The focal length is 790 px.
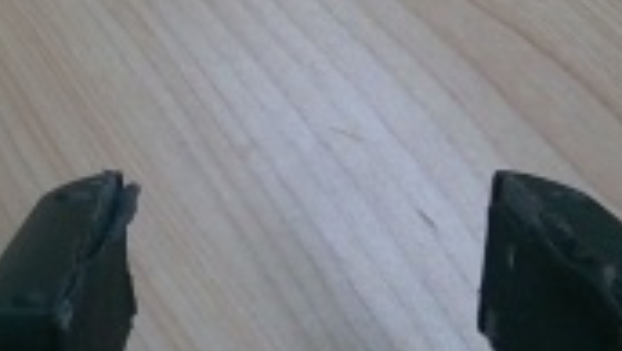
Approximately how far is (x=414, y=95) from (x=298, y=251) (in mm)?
43

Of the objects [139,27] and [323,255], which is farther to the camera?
[139,27]

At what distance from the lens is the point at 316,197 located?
165 millimetres

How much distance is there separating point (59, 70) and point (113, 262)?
4.21 inches

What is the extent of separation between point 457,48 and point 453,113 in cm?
1.7

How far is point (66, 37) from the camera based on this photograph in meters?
0.187

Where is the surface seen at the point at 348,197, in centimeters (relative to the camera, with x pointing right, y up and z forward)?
(0.8, -0.5, 16.4)

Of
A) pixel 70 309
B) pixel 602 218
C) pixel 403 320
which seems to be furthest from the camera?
pixel 403 320

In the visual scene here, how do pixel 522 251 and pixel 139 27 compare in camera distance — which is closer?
pixel 522 251

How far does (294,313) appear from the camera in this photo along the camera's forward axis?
154 mm

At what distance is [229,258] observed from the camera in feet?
0.525

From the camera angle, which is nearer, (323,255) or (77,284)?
(77,284)

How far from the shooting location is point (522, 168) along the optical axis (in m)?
0.165

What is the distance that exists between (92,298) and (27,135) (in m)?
0.108

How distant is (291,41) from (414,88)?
0.030 meters

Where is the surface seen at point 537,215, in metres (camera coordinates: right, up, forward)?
(0.026, -0.005, 0.094)

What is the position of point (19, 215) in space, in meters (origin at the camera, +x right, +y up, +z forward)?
(-0.064, -0.009, 0.167)

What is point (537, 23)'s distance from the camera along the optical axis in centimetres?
18.0

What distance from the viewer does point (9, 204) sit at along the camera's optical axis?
0.552ft

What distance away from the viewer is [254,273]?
15.8 centimetres

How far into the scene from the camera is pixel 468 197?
0.163 metres

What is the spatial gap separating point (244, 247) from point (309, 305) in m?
0.018

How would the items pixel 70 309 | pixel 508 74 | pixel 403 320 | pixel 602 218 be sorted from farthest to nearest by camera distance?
pixel 508 74 → pixel 403 320 → pixel 602 218 → pixel 70 309
